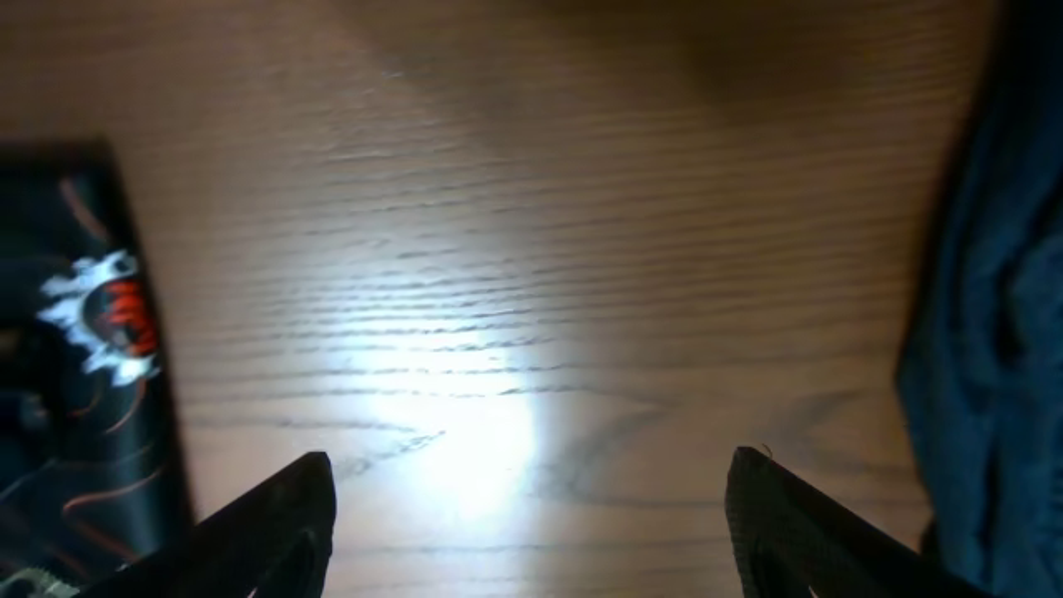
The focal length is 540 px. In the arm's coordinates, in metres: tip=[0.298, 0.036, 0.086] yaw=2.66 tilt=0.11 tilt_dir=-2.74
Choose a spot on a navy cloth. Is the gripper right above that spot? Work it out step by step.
Navy cloth: pixel (980, 376)
Going straight down, the gripper lands at: (507, 299)
Gap right in the image ≈ 0.159 m
Gap up in the image ≈ -0.021 m
Image right, in the arm's axes = (cos(yaw), sin(yaw)) = (cos(2.66), sin(2.66)) = (-0.886, 0.463)
Image up, in the arm's axes = (-sin(yaw), cos(yaw)) = (-0.463, -0.886)
Move = gap right × image right + gap up × image up = 0.159 × (-0.886, 0.463) + (-0.021) × (-0.463, -0.886) = (-0.131, 0.092) m
New position = tip + move = (0.298, 0.036) + (-0.131, 0.092) = (0.167, 0.128) m
Distance to move = √((-0.131)² + 0.092²) = 0.160 m
Lined up (within 0.02 m)? 0.160 ≥ 0.02, so no
